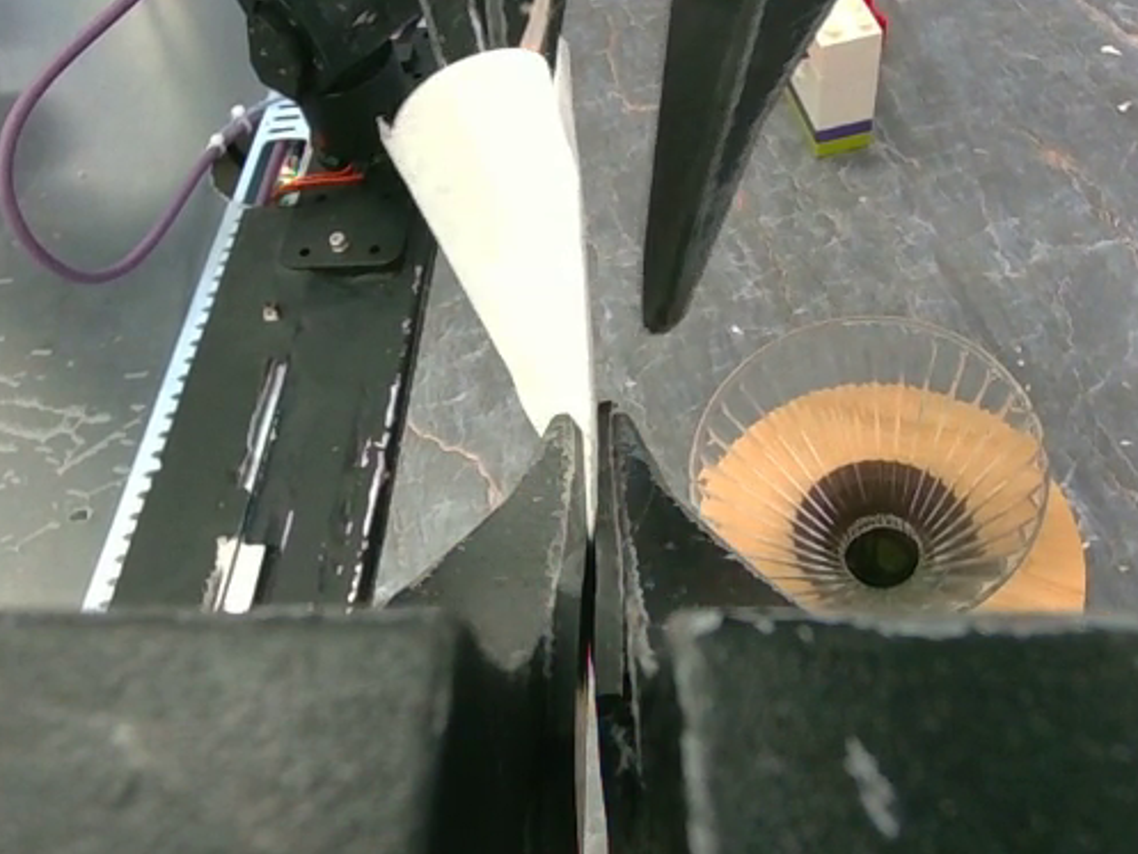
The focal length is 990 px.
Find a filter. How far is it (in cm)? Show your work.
Location: (868, 456)
Edge pixels: (692, 465), (1045, 465)
Span in the image = 1045 - 692 = 353 px
Actual span ≈ 11.6 cm
Depth = focal length * actual span / span in the image = 990 * 11.6 / 353 = 32.5 cm
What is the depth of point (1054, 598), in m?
0.298
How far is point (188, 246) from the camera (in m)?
0.566
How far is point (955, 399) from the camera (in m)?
0.340
